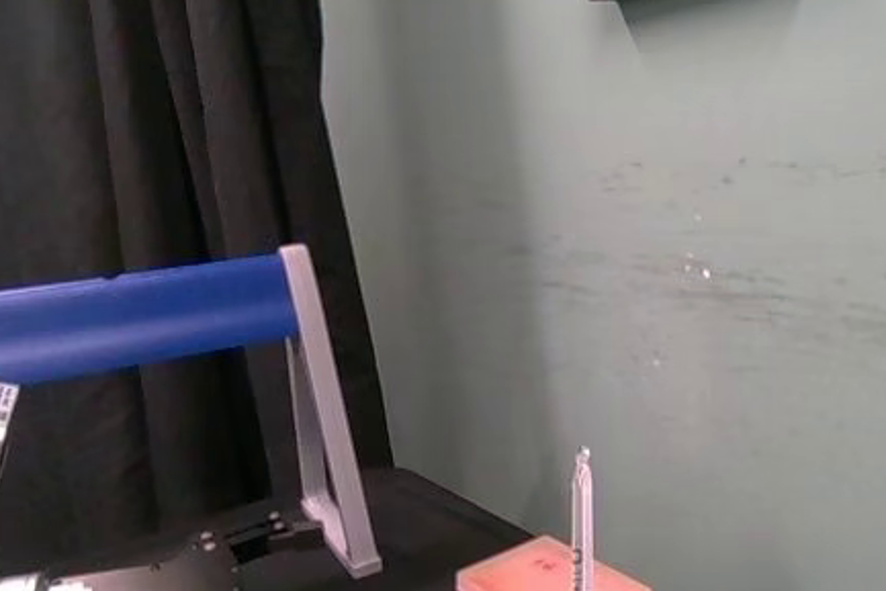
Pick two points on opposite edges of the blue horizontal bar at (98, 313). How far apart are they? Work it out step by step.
Physical span ~ 7.1 cm
Edge pixels: (92, 278), (108, 371)
Span in the image = sqrt((108 - 92)**2 + (371 - 278)**2) = 94 px
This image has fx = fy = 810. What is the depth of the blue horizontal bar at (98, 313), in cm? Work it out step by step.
Distance = focal length * physical span / span in the image = 810 * 7.1 / 94 = 61.2 cm
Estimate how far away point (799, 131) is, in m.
0.728
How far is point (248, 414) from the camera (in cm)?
118.5
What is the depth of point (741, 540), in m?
0.912
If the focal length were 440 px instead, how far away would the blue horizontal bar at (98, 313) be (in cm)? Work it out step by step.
Distance = focal length * physical span / span in the image = 440 * 7.1 / 94 = 33.2 cm
